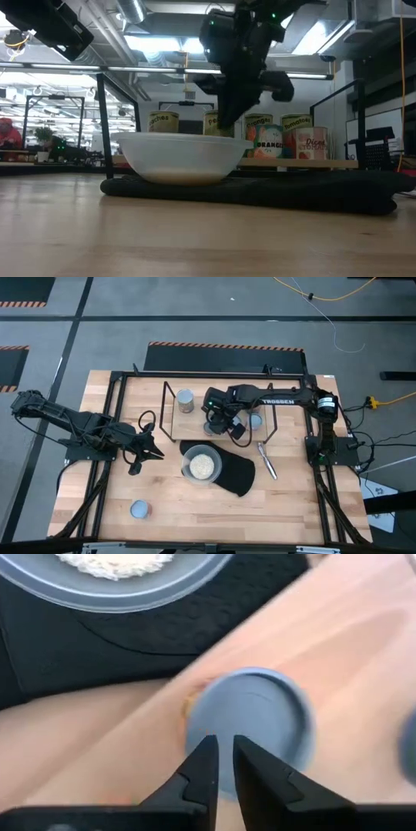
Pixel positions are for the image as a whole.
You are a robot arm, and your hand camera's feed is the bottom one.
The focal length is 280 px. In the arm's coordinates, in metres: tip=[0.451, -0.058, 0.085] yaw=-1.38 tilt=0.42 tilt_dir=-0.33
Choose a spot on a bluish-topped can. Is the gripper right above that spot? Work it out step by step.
Bluish-topped can: pixel (257, 719)
Spot straight below the gripper: (197, 738)
Gap right in the image ≈ 0.025 m
Gap up in the image ≈ 0.012 m
Image right, in the arm's axes = (cos(yaw), sin(yaw)) = (cos(-1.38), sin(-1.38)) = (0.190, -0.982)
Image up, in the arm's axes = (-sin(yaw), cos(yaw)) = (0.982, 0.190)
Move = gap right × image right + gap up × image up = 0.025 × (0.190, -0.982) + 0.012 × (0.982, 0.190) = (0.017, -0.022) m
New position = tip + move = (0.451, -0.058) + (0.017, -0.022) = (0.468, -0.080) m
Distance to move = √(0.017² + (-0.022)²) = 0.028 m
Lined up (within 0.02 m)? 0.028 ≥ 0.02, so no
